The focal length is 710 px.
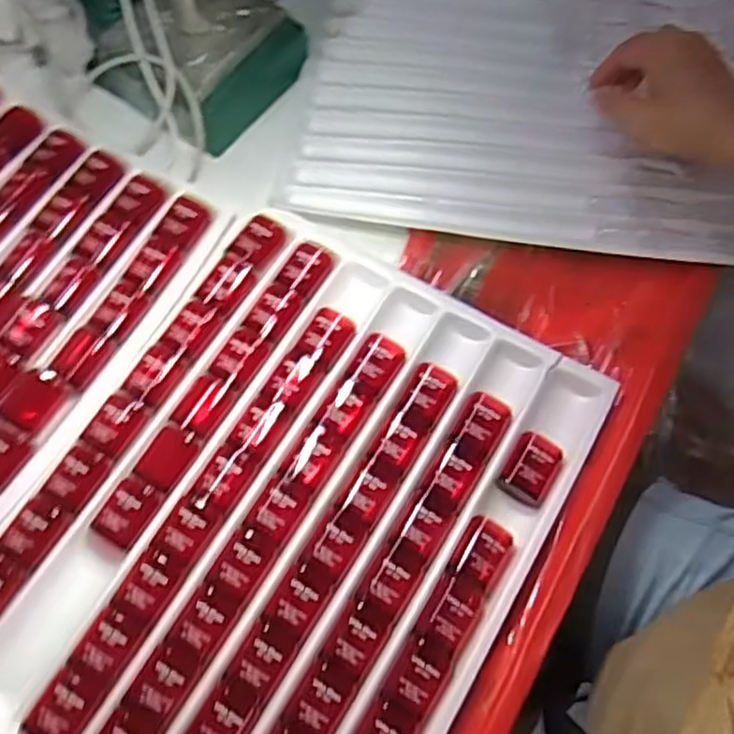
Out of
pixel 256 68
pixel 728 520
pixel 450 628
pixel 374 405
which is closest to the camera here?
pixel 450 628

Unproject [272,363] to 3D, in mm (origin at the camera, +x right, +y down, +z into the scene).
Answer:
(-66, -2, 497)

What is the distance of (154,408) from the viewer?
1.574 ft

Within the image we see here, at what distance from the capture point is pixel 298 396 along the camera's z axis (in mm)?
484

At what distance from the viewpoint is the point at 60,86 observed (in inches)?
24.29

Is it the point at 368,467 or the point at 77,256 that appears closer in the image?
the point at 368,467

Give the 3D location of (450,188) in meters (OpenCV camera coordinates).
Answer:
(0.065, -0.139, 0.571)

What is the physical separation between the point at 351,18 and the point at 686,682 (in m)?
0.586

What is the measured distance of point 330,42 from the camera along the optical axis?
0.637 meters

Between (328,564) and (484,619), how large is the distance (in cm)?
10.1

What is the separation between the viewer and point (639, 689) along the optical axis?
0.428m

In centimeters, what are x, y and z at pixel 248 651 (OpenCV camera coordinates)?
(-7.0, 16.8, 40.7)

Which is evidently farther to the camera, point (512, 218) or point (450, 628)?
point (512, 218)

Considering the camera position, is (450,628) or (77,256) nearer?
(450,628)

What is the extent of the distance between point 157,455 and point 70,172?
24.4 cm

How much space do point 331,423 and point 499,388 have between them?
0.129 meters

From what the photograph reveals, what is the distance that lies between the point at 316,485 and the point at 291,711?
5.31 inches

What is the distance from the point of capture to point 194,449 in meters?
0.463

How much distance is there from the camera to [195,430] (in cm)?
46.8

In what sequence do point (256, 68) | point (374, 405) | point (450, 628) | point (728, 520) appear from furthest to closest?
1. point (256, 68)
2. point (728, 520)
3. point (374, 405)
4. point (450, 628)

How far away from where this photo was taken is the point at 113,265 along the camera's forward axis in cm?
53.0

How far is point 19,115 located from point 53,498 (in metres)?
0.323

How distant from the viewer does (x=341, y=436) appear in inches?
18.35
